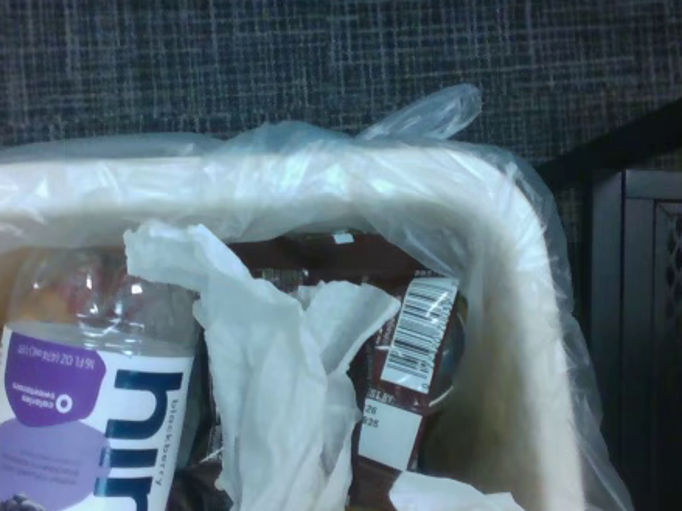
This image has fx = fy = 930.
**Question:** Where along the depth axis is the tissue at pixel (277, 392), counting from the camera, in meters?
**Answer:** 0.293 m

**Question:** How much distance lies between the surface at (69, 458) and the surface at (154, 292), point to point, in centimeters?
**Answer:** 5.9 cm

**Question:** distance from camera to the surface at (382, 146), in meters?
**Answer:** 0.285 m

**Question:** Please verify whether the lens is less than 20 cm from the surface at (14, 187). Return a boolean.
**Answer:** false

